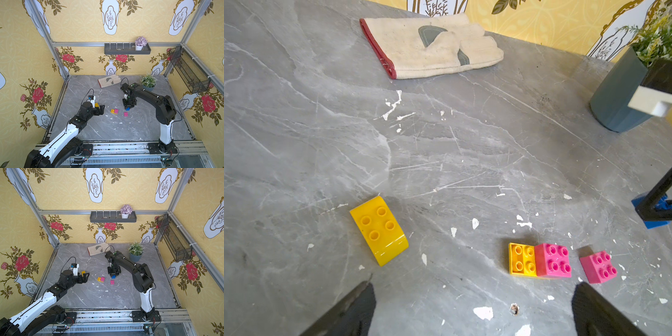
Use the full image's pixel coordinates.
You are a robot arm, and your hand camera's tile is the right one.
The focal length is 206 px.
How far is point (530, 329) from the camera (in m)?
0.22
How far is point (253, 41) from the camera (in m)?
0.27
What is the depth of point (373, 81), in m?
0.31
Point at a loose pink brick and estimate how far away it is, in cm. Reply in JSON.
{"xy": [598, 266], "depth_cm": 26.3}
